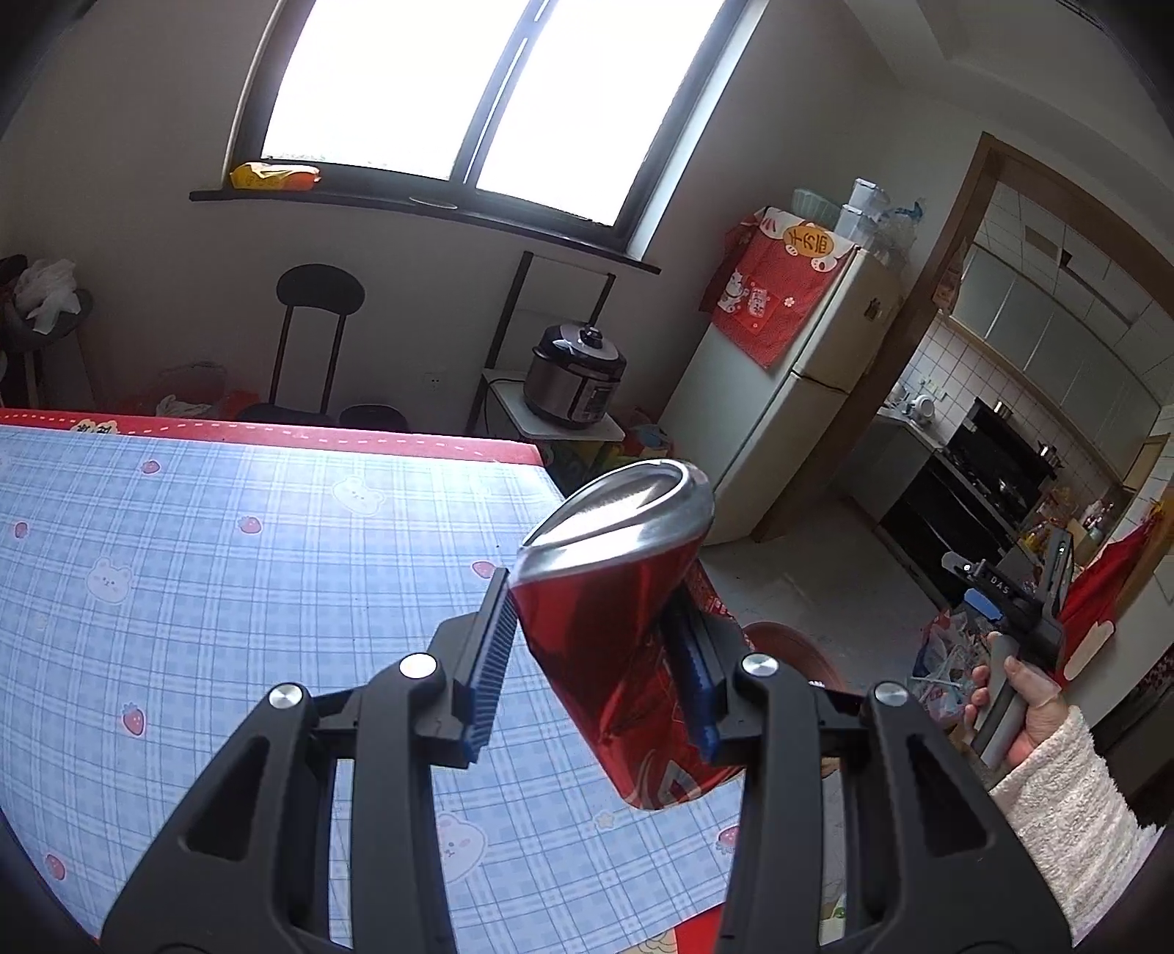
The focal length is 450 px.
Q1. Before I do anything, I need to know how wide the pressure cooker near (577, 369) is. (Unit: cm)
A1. 26.2 cm

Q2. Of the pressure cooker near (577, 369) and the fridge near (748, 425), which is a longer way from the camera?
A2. the fridge

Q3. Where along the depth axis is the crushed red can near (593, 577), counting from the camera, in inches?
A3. 3.5 in

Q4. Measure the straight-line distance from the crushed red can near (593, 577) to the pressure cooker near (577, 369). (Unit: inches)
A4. 47.7 in

